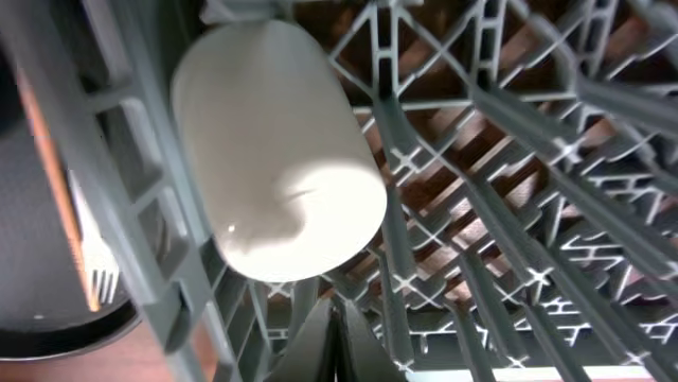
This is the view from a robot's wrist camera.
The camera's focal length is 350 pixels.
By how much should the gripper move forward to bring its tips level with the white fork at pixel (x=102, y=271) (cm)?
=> Still 13.5 cm.
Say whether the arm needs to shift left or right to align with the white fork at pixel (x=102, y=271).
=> That's left.
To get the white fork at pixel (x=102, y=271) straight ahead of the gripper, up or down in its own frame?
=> Go down.
